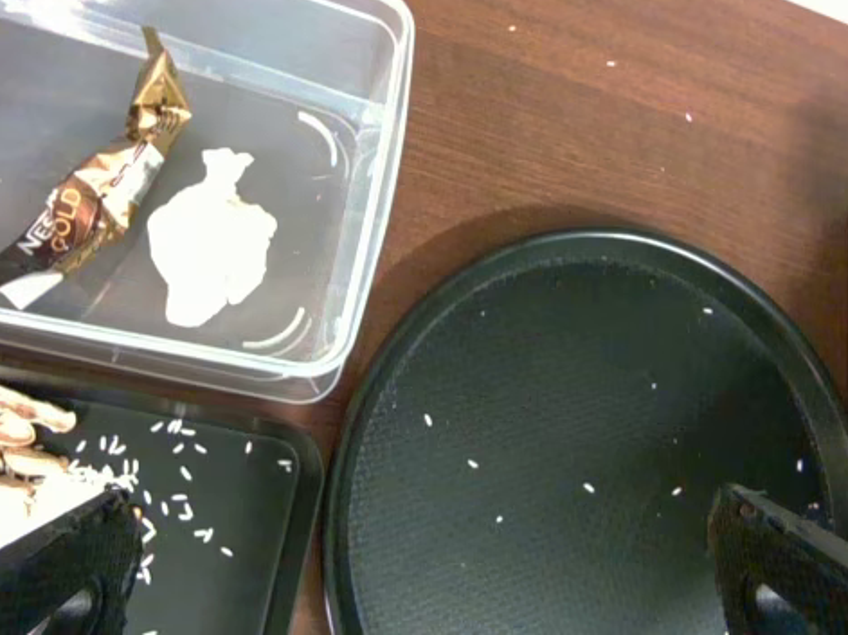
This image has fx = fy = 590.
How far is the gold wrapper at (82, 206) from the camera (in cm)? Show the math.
Physical size ≈ 14.0 cm
Opposite edges: (17, 304), (175, 70)
Size in pixels = sqrt((175 - 17)^2 + (304 - 70)^2) = 282 px
Depth = focal length * physical size / size in pixels = 590 * 14.0 / 282 = 29.3 cm
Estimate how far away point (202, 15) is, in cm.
31.6
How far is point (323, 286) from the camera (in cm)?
34.3
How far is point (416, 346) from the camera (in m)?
0.35
